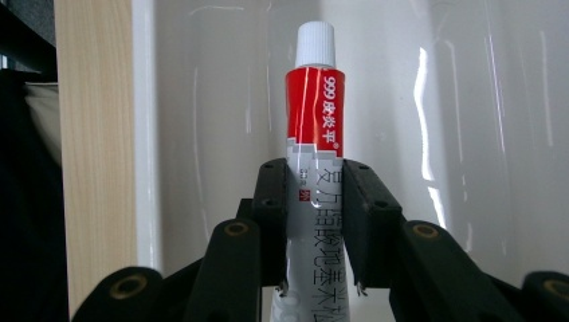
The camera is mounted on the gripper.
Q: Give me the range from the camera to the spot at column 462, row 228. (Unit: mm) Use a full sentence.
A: In camera coordinates, the spot at column 462, row 228 has a depth of 188 mm.
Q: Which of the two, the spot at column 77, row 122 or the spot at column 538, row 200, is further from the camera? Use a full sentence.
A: When the spot at column 77, row 122 and the spot at column 538, row 200 are compared by camera distance, the farther is the spot at column 77, row 122.
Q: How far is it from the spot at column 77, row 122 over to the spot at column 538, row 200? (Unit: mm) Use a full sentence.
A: As the crow flies, the spot at column 77, row 122 to the spot at column 538, row 200 is 333 mm.
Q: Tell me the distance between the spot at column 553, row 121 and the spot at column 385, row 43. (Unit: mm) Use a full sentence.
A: The direct distance between the spot at column 553, row 121 and the spot at column 385, row 43 works out to 117 mm.
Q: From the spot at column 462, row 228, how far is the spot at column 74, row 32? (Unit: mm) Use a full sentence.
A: The vector from the spot at column 462, row 228 to the spot at column 74, row 32 has a length of 324 mm.
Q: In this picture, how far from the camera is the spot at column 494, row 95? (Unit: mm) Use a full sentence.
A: The spot at column 494, row 95 lies at roughly 190 mm from the camera.
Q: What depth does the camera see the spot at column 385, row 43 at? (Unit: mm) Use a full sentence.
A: By my estimate, the spot at column 385, row 43 is 201 mm from the camera.
